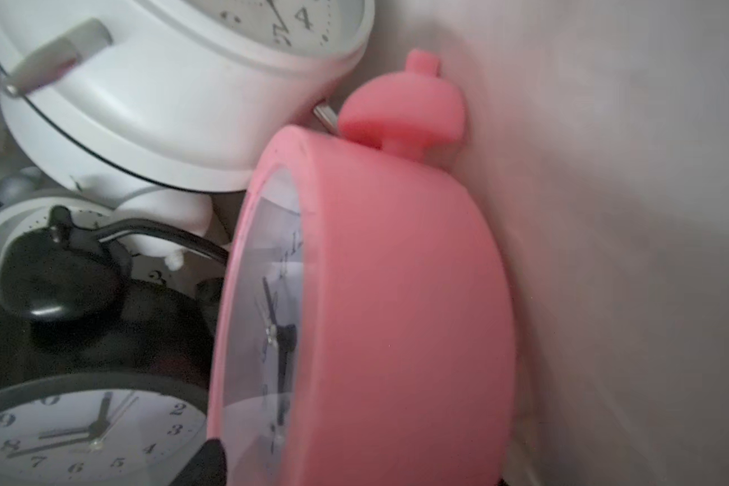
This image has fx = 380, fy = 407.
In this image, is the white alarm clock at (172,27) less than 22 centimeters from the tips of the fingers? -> Yes.
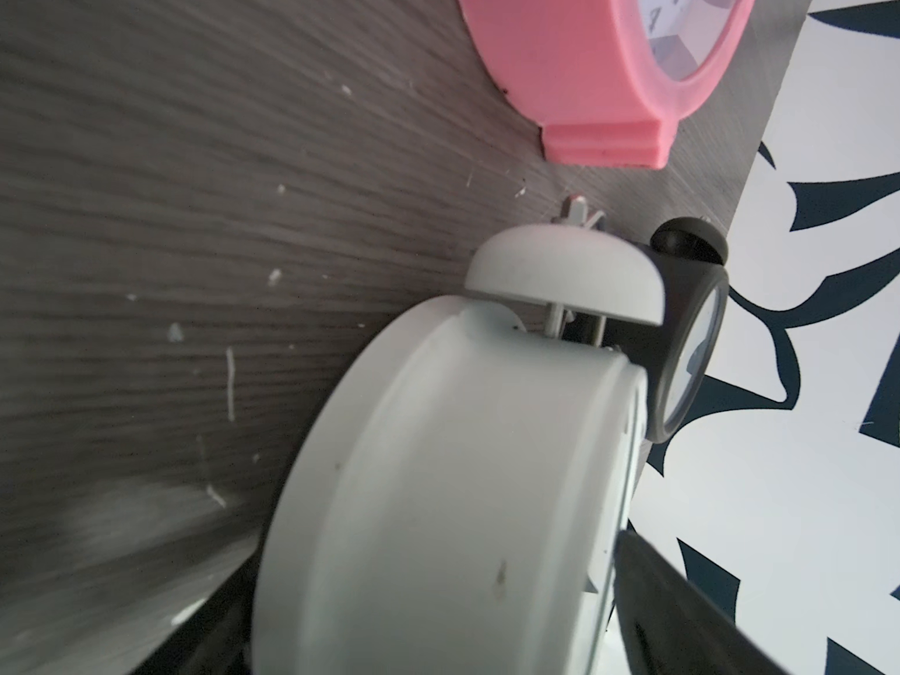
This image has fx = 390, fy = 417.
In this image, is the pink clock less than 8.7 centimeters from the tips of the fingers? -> No.
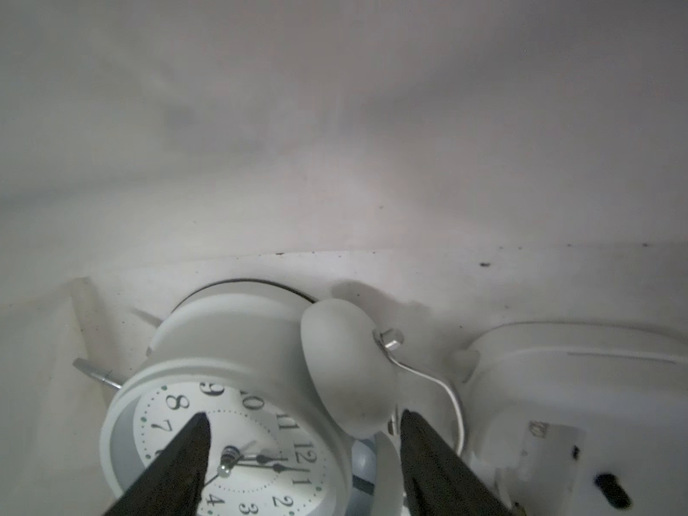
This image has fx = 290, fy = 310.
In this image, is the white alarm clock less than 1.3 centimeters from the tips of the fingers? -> No.
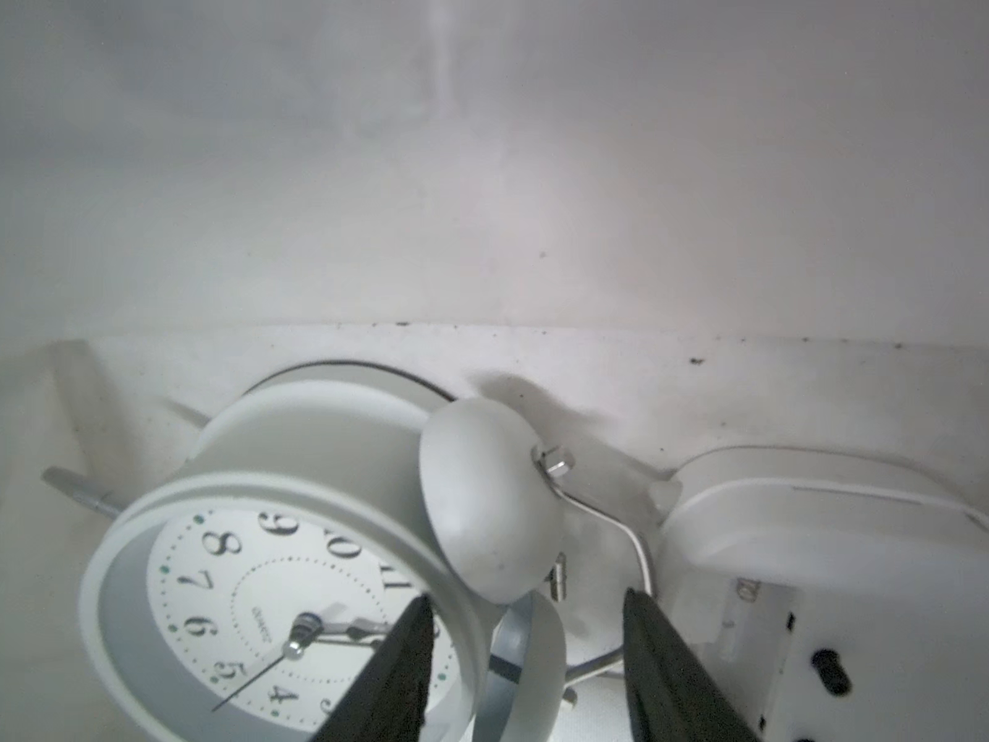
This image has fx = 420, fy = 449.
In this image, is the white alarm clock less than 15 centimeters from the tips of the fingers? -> Yes.
